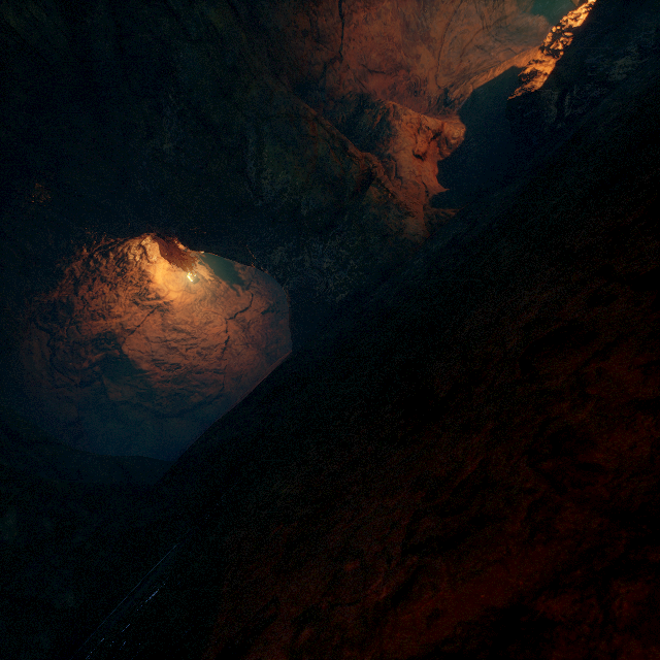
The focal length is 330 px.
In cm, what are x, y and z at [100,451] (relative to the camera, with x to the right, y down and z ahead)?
(-666, 352, 958)

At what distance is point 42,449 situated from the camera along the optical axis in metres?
4.90

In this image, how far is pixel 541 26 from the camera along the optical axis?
7531 millimetres

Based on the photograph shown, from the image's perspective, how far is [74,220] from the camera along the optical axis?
6652 mm

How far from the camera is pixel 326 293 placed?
22.2 feet

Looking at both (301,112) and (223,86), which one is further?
(301,112)

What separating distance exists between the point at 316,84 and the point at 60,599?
785 centimetres

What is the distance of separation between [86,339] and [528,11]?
13607 mm

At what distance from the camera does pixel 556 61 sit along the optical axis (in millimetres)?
4777

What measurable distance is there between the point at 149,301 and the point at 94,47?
25.4ft

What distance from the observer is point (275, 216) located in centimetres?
587

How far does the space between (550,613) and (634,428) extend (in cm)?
31

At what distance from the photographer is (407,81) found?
7496 mm

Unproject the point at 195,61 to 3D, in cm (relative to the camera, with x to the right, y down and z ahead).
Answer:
(-179, -358, 440)

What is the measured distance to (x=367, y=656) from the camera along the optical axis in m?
0.55

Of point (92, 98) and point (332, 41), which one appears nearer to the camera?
point (92, 98)

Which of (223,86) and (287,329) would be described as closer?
(223,86)

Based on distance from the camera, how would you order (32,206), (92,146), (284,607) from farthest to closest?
(32,206), (92,146), (284,607)

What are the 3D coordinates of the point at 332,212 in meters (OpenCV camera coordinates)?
(0.04, -1.91, 5.39)

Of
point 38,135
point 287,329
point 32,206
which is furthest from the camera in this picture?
point 287,329

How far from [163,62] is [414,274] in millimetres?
4452

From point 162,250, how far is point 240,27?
5059mm

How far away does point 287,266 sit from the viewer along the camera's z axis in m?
7.34
